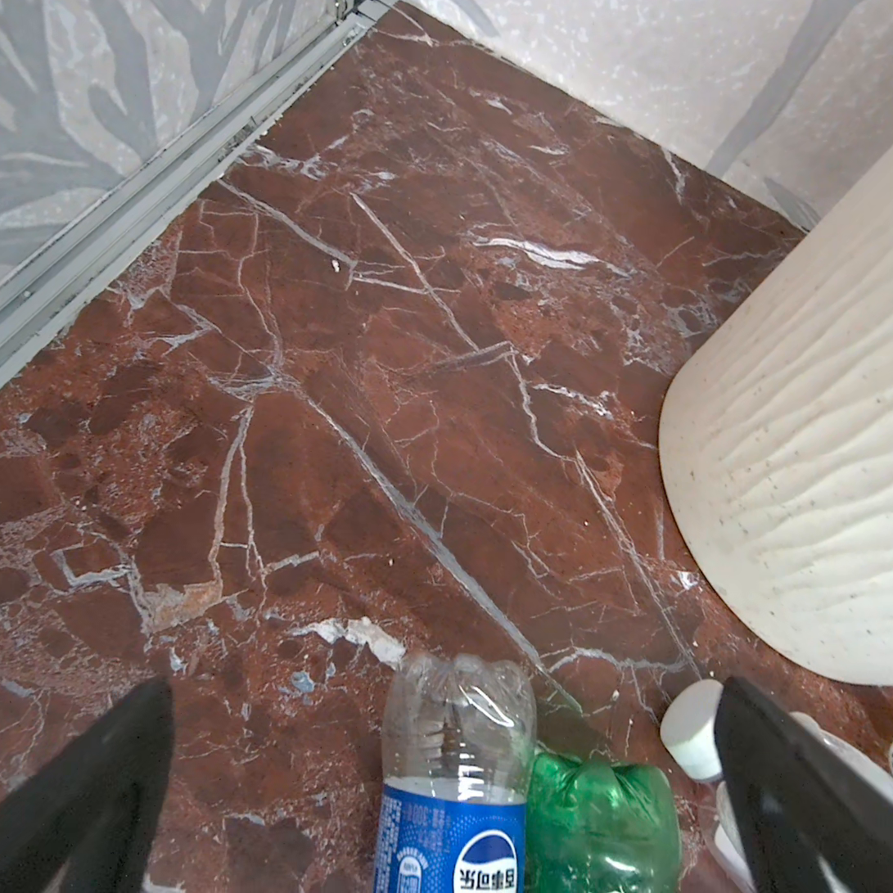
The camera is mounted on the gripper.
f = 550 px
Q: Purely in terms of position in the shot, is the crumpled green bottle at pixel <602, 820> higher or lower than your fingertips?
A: Lower.
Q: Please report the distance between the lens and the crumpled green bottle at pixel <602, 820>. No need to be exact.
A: About 8 inches.
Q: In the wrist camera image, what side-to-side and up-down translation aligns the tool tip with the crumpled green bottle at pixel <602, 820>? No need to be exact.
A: 3 inches right and 6 inches down.
